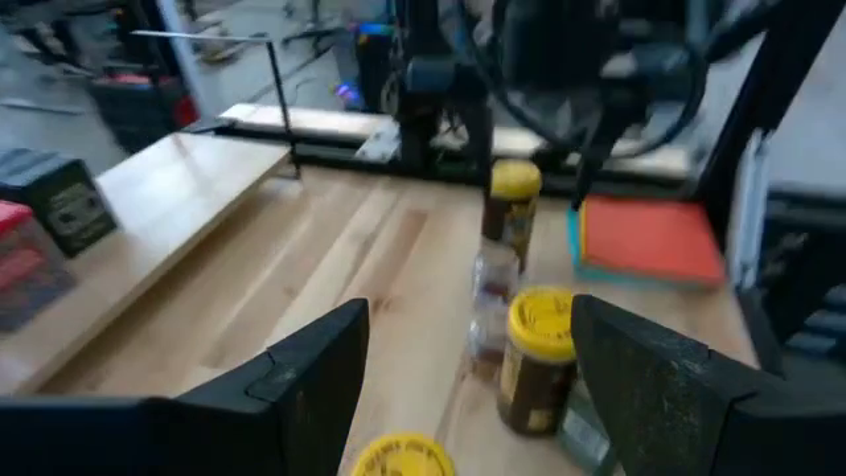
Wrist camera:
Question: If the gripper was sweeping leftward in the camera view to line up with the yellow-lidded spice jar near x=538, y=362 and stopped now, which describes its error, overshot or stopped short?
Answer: Overshot

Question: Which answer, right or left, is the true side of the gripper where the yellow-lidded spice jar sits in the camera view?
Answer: Right

